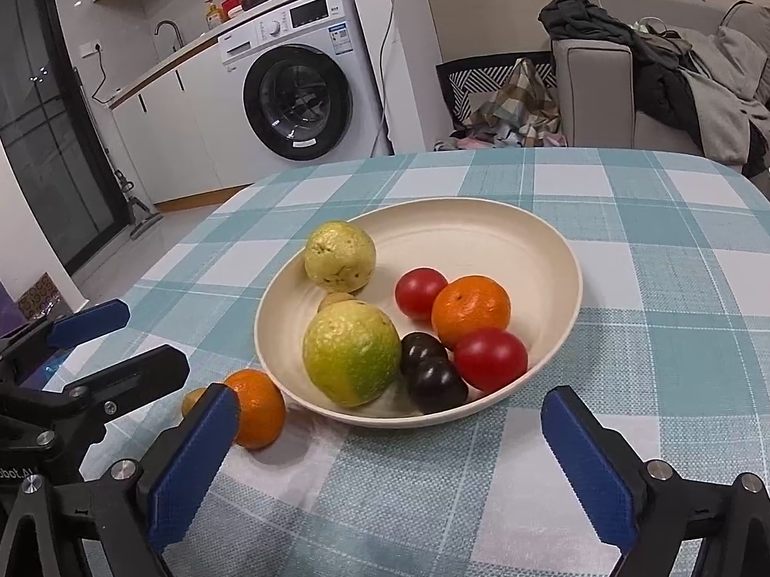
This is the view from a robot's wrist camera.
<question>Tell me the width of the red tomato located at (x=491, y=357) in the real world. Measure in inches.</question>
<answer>1.1 inches wide.</answer>
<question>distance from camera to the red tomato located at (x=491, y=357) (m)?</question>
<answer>Its depth is about 0.150 metres.</answer>
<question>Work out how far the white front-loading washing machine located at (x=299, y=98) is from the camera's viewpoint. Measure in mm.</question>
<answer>About 1443 millimetres.</answer>
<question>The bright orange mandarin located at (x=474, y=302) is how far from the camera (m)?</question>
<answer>Close to 0.175 metres.</answer>
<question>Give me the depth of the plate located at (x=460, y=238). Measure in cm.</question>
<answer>It's about 27.7 centimetres away.</answer>
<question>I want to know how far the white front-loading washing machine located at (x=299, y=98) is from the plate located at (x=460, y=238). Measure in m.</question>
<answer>They're about 1.465 metres apart.</answer>
